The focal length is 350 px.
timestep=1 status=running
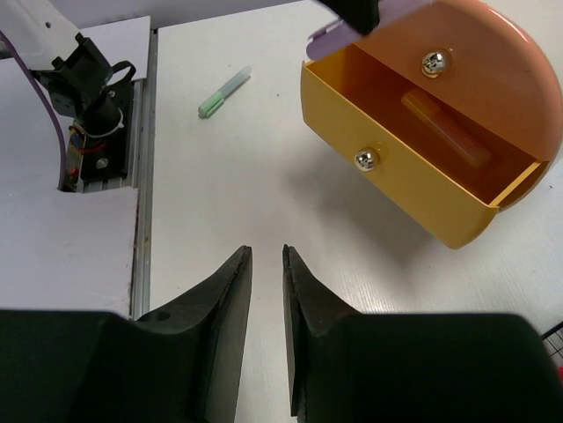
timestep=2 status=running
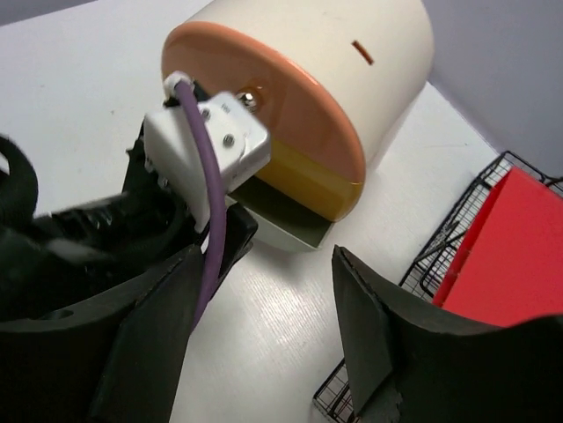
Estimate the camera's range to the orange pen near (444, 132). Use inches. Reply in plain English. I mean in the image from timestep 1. 14.2 in from the camera.
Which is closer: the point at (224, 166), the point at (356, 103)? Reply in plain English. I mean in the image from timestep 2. The point at (224, 166).
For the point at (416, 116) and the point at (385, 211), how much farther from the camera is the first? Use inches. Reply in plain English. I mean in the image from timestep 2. Just about 3.0 in.
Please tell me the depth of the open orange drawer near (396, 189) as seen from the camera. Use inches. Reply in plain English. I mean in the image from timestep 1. The camera is 12.8 in from the open orange drawer near (396, 189).
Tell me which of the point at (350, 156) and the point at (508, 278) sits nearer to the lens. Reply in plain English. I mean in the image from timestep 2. The nearer one is the point at (508, 278).
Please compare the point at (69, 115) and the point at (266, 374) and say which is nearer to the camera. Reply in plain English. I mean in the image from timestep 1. The closer one is the point at (266, 374).
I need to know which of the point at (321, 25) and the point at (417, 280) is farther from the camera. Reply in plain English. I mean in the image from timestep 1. The point at (321, 25).
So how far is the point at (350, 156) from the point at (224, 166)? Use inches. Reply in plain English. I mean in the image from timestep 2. Looks like 5.2 in.
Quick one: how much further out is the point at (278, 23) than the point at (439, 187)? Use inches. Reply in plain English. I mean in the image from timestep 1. Close to 15.0 in.
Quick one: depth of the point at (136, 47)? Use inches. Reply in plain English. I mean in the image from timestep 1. The camera is 26.0 in from the point at (136, 47).
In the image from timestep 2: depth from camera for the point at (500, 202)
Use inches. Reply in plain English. 9.0 in or so.
